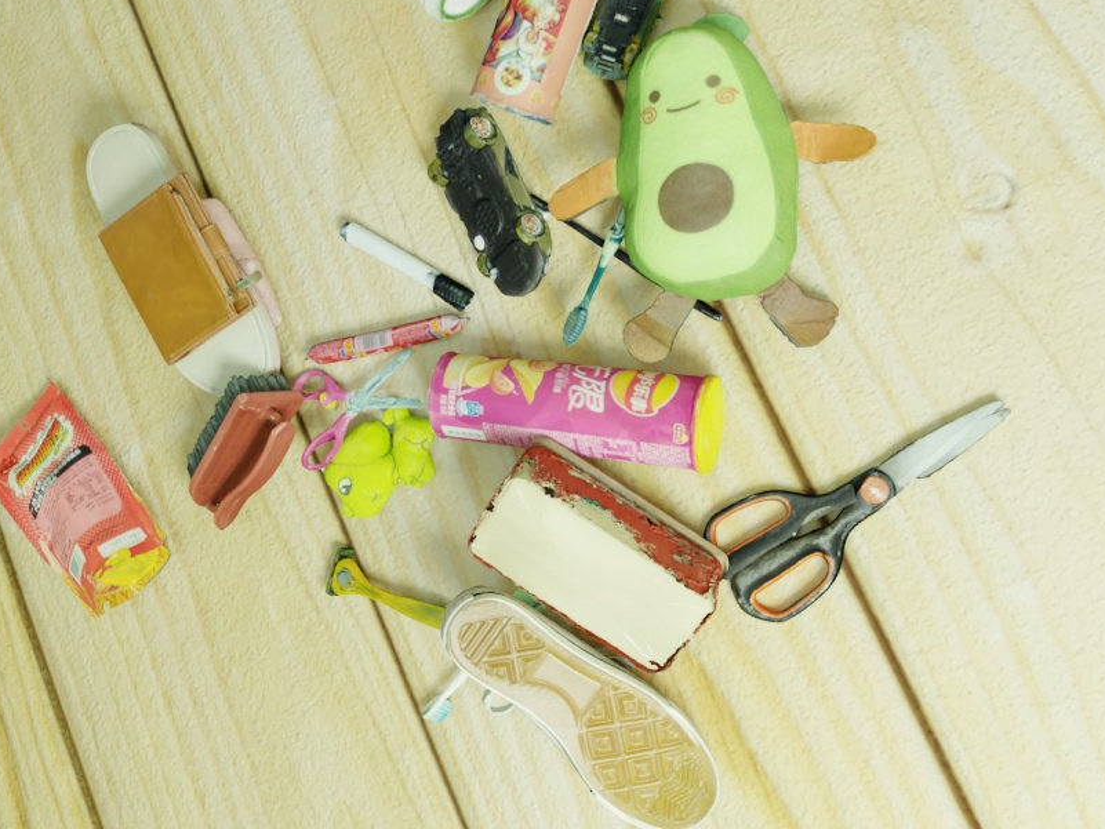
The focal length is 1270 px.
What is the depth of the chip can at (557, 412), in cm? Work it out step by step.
Opposite edges: (427, 399), (723, 425)
Real size across the line of sight ≈ 22.1 cm
Size in pixels = √((723 − 427)² + (425 − 399)²) = 297 px
Depth = focal length × real size / size in pixels = 1270 × 22.1 / 297 = 94.5 cm
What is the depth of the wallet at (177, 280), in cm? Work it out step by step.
Opposite edges: (136, 203), (220, 332)
Real size across the line of sight ≈ 12.9 cm
Size in pixels = √((220 − 136)² + (332 − 203)²) = 154 px
Depth = focal length × real size / size in pixels = 1270 × 12.9 / 154 = 106.4 cm
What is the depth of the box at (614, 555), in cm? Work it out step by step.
Opposite edges: (497, 489), (703, 623)
Real size across the line of sight ≈ 17.4 cm
Size in pixels = √((703 − 497)² + (623 − 489)²) = 246 px
Depth = focal length × real size / size in pixels = 1270 × 17.4 / 246 = 89.8 cm
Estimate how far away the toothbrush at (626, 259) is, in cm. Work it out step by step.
Opposite edges: (531, 199), (721, 319)
Real size across the line of sight ≈ 17.0 cm
Size in pixels = √((721 − 531)² + (319 − 199)²) = 225 px
Depth = focal length × real size / size in pixels = 1270 × 17.0 / 225 = 96.0 cm
